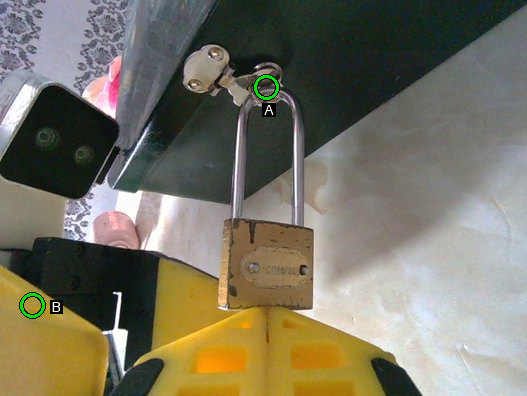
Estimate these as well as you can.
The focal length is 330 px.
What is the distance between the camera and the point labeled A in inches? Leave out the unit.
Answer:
4.5
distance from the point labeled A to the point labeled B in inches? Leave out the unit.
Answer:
3.7
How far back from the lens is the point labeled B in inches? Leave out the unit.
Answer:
2.5
